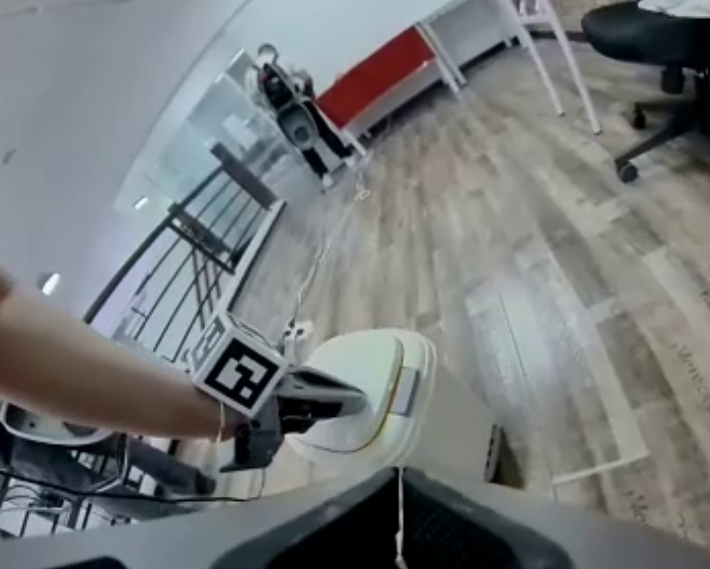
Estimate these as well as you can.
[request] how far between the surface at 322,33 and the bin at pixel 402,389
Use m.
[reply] The straight-line distance between the surface at 322,33 and the bin at pixel 402,389 is 3.83 metres.
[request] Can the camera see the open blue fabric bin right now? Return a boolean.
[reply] False
